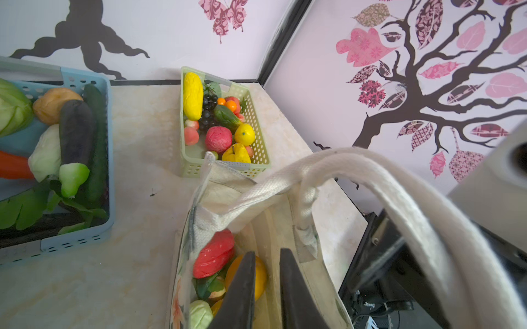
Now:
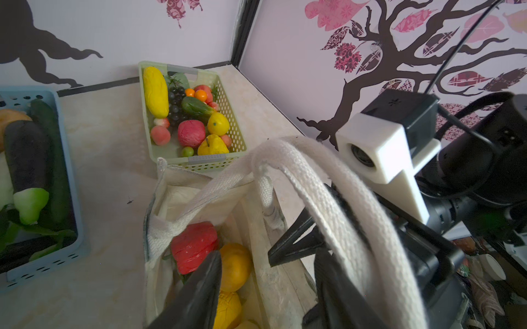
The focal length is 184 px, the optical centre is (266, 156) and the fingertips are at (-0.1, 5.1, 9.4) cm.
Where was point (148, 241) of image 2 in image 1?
[194, 230]
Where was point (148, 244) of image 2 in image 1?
[193, 234]
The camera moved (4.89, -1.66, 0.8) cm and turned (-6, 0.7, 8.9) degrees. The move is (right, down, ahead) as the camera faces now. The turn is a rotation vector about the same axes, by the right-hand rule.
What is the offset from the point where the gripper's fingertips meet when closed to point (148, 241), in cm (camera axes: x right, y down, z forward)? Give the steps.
Same point in image 1: (194, 230)
Lens distortion: small
Without the rotation = (194, 230) rotated by (6, -0.7, -8.9) degrees = (205, 219)
Parallax in x = 205 - 148 = 57 px
Pixels from centre = 205 - 266 = -61 px
Depth = (focal length × move right - pixels from centre × move ahead) / parallax = (184 × 4.89 - (-61) × 0.8) / 57 = (899.76 - (-48.8)) / 57 = 948.56 / 57 = 16.6 cm
Right of the camera ≈ -10.6 cm
Down from the camera ≈ 7.2 cm
Offset = (right, down, depth) - fingertips = (-10.6, 7.2, 16.6) - (-0.1, 5.1, 9.4) = (-10.5, 2.1, 7.2) cm
If I closed now, would that point be between the fingertips? no
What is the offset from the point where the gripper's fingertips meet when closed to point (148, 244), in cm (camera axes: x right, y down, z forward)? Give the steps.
Same point in image 1: (193, 234)
Lens distortion: small
Without the rotation = (193, 234) rotated by (6, -0.7, -8.9) degrees = (204, 222)
Parallax in x = 204 - 148 = 56 px
Pixels from centre = 204 - 266 = -62 px
Depth = (focal length × move right - pixels from centre × move ahead) / parallax = (184 × 4.89 - (-62) × 0.8) / 56 = (899.76 - (-49.6)) / 56 = 949.36 / 56 = 17.0 cm
Right of the camera ≈ -11.0 cm
Down from the camera ≈ 7.7 cm
Offset = (right, down, depth) - fingertips = (-11.0, 7.7, 17.0) - (-0.1, 5.1, 9.4) = (-10.9, 2.6, 7.6) cm
If I closed now, would that point be between the fingertips? no
